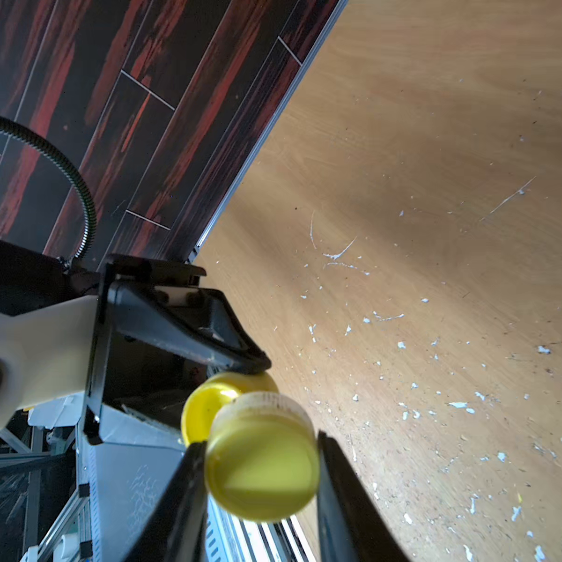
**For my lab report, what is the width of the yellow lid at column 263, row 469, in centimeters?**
It measures about 2.9 centimeters.

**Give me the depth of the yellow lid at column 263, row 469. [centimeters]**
About 8.1 centimeters.

